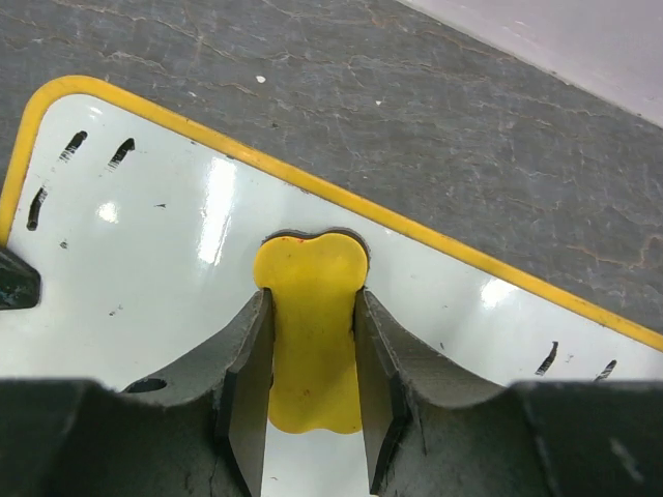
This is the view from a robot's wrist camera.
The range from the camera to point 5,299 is 6.0 inches.
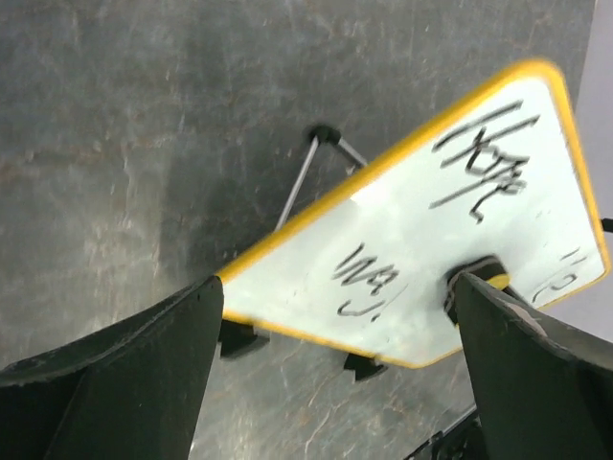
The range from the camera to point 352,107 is 12.5 inches.
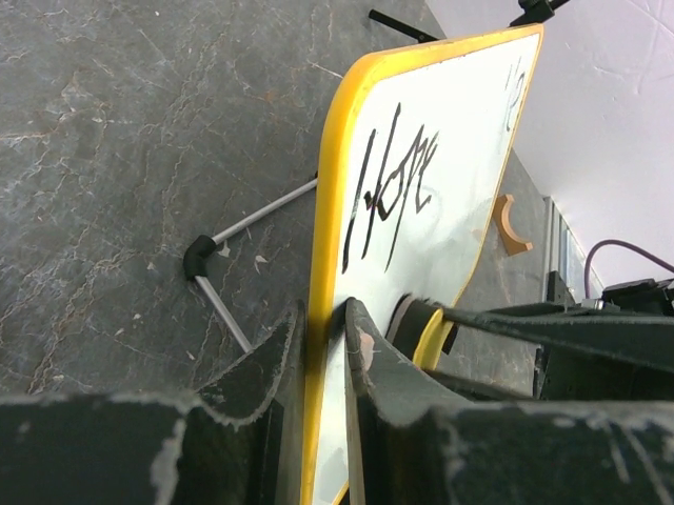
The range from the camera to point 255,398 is 2.9 inches.
